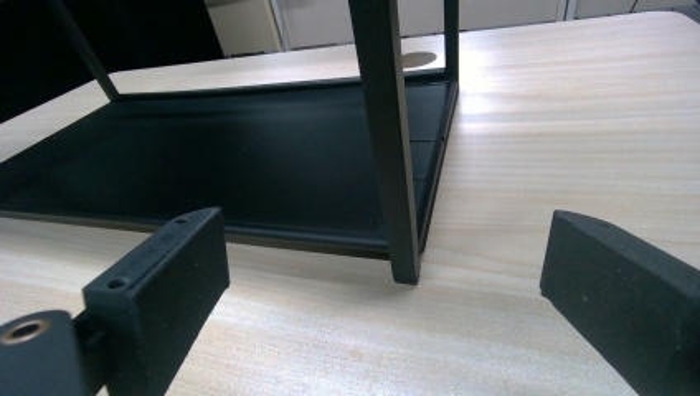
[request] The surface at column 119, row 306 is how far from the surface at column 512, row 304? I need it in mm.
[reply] 182 mm
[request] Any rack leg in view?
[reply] yes
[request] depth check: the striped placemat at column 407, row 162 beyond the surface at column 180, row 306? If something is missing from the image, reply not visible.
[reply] not visible
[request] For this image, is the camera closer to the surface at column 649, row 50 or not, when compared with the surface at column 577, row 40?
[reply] yes
